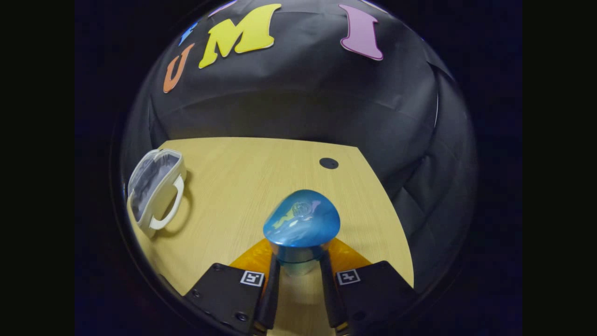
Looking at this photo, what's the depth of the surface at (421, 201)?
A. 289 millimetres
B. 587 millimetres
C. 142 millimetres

B. 587 millimetres

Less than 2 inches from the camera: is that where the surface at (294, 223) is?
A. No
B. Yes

A. No

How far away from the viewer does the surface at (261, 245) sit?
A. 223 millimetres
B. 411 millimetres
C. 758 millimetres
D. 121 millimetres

D. 121 millimetres

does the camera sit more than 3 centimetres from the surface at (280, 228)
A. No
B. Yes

B. Yes

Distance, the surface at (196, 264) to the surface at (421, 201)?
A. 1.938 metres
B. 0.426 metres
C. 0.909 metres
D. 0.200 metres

C. 0.909 metres

